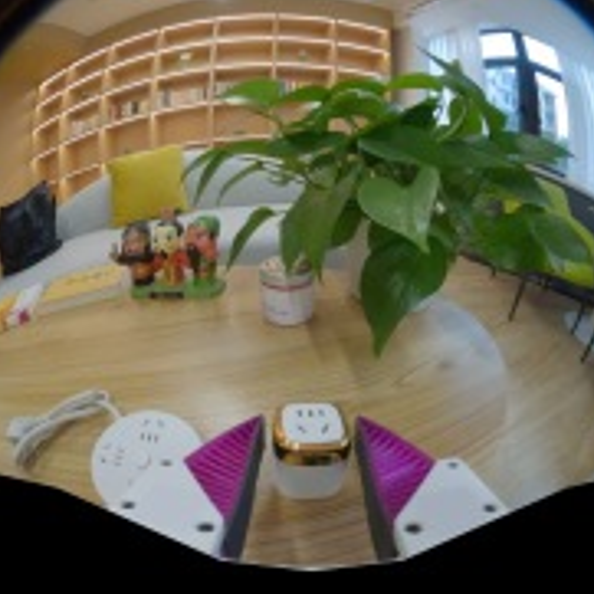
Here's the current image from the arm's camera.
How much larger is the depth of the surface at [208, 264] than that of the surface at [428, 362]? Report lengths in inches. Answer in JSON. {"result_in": 4.7}
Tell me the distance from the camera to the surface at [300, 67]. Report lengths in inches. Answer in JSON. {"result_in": 78.1}
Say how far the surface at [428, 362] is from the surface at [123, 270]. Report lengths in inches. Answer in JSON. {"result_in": 21.1}
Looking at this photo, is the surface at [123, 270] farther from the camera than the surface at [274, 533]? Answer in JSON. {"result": true}
